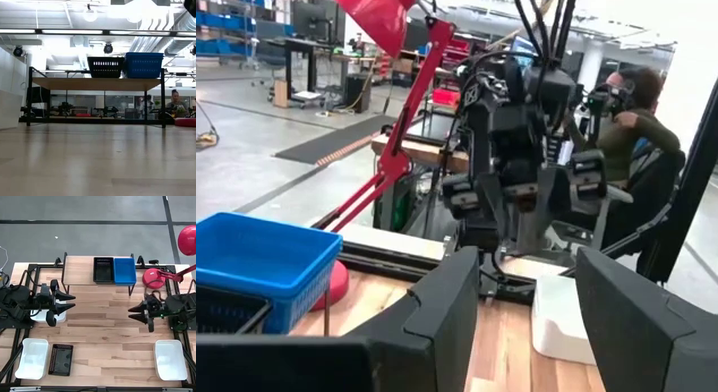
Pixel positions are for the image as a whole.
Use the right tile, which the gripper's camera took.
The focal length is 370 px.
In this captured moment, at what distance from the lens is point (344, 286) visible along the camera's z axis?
68.8cm

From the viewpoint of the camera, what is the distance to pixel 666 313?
62 mm

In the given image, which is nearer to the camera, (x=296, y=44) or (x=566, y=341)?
(x=566, y=341)

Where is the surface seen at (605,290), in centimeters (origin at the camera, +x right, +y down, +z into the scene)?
(3.4, 2.1, 7.9)

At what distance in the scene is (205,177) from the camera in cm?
306.2

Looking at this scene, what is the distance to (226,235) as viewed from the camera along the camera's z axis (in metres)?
0.454

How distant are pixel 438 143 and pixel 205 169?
2348 mm

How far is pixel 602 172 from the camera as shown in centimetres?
39.1

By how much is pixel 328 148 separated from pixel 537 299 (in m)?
3.859

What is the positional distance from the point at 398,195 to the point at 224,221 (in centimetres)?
170.3

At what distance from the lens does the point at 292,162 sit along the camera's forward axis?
3.590 m

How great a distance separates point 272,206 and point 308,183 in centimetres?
50.1

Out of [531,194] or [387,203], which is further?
[387,203]

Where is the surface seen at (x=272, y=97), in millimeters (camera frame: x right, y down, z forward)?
(-2636, -1425, 5609)

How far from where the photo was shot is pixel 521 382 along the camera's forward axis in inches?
21.50

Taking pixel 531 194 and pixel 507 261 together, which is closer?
pixel 531 194

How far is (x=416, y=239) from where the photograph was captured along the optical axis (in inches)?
35.50

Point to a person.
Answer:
[632, 119]
